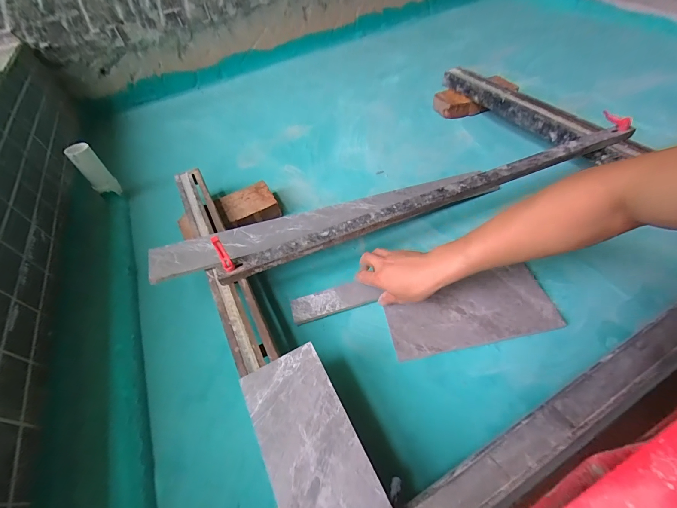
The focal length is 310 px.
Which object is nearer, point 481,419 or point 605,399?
point 605,399

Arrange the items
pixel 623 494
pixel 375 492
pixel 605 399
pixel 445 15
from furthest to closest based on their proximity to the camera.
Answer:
pixel 445 15 → pixel 605 399 → pixel 375 492 → pixel 623 494

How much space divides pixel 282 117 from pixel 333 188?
344 mm

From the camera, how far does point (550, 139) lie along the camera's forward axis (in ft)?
2.367

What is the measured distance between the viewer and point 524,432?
351 millimetres

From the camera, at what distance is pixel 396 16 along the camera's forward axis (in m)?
1.369

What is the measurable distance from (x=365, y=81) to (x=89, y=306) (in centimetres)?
104.8

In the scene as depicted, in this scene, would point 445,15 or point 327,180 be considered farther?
point 445,15

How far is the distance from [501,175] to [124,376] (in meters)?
0.757

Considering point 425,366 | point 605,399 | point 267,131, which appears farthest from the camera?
point 267,131

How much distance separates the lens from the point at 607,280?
559 millimetres

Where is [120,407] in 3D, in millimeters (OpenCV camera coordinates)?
(-336, 237, 471)

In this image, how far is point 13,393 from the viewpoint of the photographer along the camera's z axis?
443 millimetres

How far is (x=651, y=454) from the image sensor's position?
0.482 feet

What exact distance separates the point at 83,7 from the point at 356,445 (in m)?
1.324

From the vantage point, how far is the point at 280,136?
91.1cm

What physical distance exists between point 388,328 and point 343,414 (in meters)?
0.196

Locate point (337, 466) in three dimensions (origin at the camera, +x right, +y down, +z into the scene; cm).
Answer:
(-0.1, 23.4, 33.7)

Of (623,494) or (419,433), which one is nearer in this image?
(623,494)

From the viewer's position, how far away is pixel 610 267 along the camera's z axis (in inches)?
22.66

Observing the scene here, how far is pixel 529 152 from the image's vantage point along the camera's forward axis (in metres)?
0.822

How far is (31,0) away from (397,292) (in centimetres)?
126.6

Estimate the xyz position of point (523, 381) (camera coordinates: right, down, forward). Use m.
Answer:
(0.286, 0.196, 0.473)
